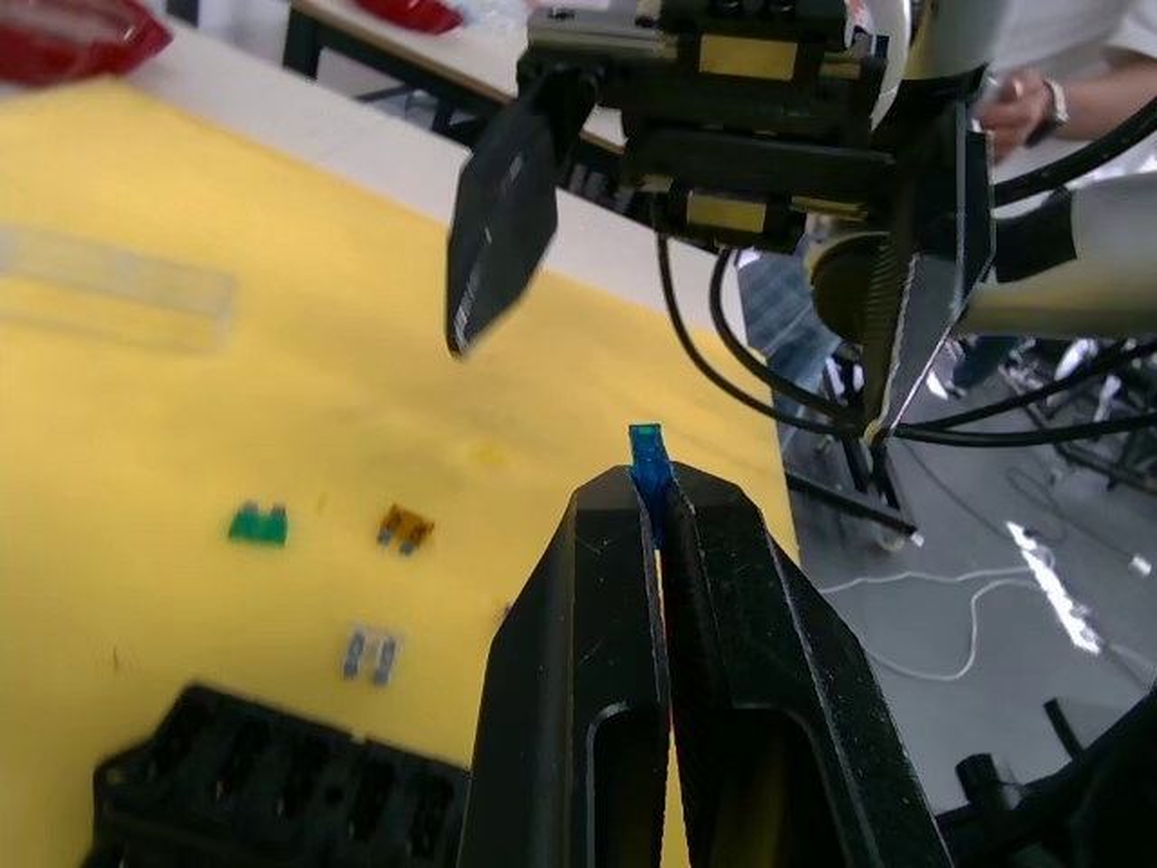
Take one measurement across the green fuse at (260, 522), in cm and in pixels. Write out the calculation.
Actual size ≈ 1.7 cm
Edge pixels: (233, 519), (285, 526)
Apparent size = sqrt((285 - 233)^2 + (526 - 519)^2) = 52 px
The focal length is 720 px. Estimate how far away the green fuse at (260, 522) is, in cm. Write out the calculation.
Distance = focal length * actual size / apparent size = 720 * 1.7 / 52 = 23.5 cm
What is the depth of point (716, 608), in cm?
6.5
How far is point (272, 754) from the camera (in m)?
0.168
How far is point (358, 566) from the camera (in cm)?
25.6
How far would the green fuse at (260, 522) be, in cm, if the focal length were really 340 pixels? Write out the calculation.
Distance = focal length * actual size / apparent size = 340 * 1.7 / 52 = 11.1 cm
